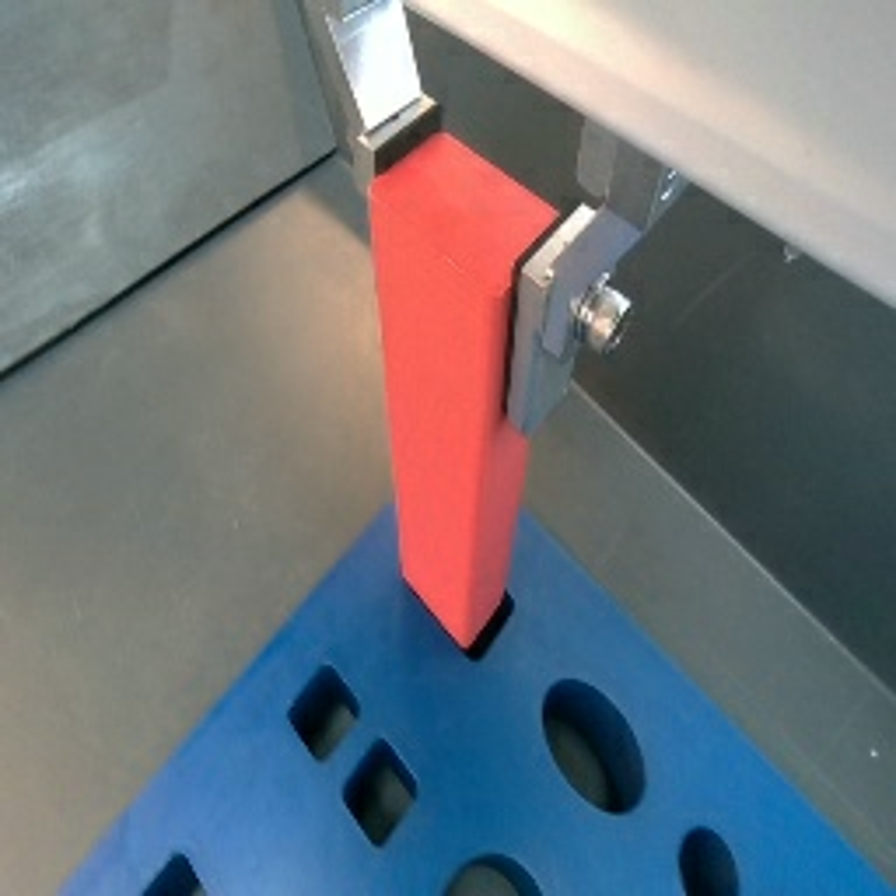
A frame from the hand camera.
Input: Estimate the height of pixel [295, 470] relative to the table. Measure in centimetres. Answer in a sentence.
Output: It's 0.0 centimetres up.
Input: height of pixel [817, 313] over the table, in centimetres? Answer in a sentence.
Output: It's 10.3 centimetres up.
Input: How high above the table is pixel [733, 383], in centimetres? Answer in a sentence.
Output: Its height is 5.9 centimetres.
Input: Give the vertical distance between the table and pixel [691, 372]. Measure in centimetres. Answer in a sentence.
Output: It's 5.0 centimetres up.
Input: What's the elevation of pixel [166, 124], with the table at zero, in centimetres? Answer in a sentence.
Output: Its height is 4.5 centimetres.
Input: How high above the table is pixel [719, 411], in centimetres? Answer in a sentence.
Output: Its height is 4.4 centimetres.
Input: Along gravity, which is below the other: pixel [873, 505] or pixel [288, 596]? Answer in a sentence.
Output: Pixel [288, 596] is lower.
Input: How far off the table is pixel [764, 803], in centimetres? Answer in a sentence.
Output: It's 4.9 centimetres up.
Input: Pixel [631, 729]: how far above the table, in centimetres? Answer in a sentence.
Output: Its height is 4.9 centimetres.
